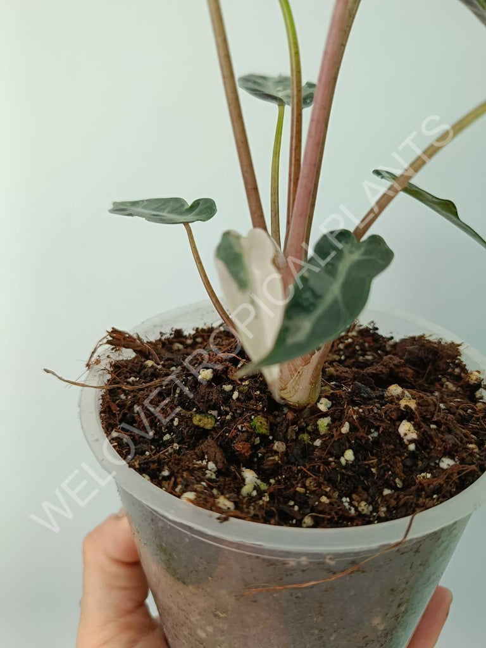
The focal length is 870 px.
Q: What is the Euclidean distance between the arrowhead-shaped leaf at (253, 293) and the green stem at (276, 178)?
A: Best guess: 9.2 cm.
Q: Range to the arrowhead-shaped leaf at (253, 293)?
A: Close to 21.9 cm.
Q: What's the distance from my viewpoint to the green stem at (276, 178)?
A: 30.0 cm.
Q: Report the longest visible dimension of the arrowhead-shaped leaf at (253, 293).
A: I'd put the arrowhead-shaped leaf at (253, 293) at 4.2 cm.
